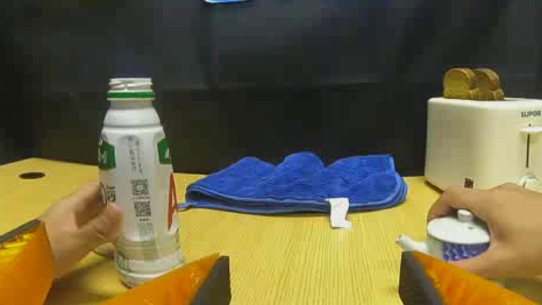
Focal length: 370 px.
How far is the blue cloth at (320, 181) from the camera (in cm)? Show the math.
Actual size ≈ 31.2 cm
Opposite edges: (189, 185), (402, 180)
Apparent size = √((402 − 189)² + (185 − 180)²) = 213 px
Distance = focal length × actual size / apparent size = 370 × 31.2 / 213 = 54.2 cm
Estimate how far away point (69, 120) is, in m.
0.668
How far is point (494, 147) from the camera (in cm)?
41.9
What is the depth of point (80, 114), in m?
0.676
